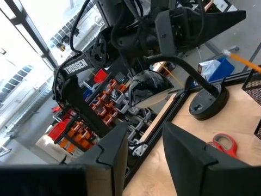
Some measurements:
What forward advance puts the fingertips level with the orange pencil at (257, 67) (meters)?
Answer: Still 0.208 meters.
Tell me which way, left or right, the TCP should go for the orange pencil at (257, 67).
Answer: The answer is right.
